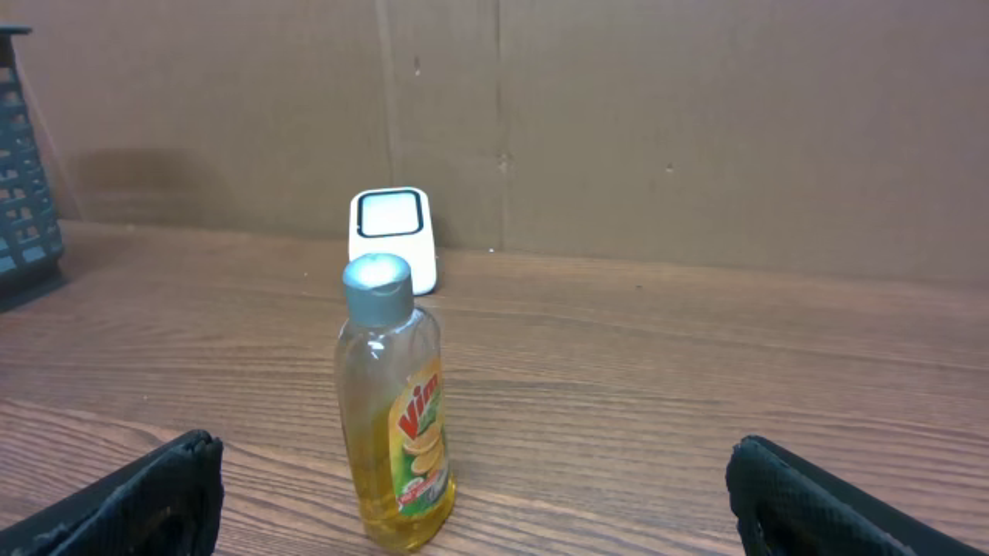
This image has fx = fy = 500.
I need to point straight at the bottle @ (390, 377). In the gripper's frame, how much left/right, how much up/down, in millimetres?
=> left 47 mm, down 69 mm
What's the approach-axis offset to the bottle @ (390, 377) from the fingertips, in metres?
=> 0.121 m
